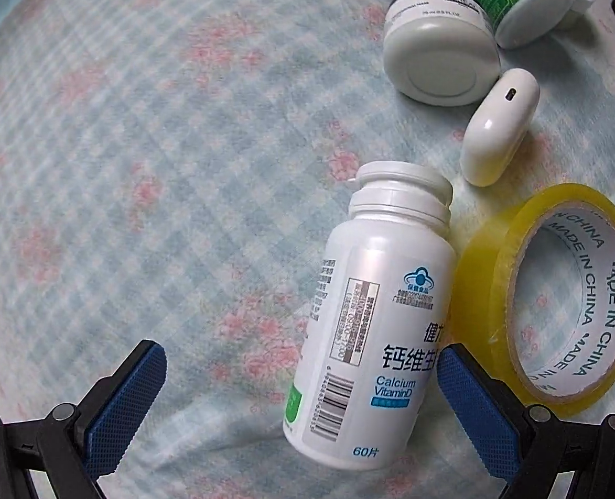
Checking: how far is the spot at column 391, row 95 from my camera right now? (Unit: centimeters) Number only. 14.3
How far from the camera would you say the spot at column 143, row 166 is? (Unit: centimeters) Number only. 14.9
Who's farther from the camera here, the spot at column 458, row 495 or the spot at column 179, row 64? spot at column 179, row 64
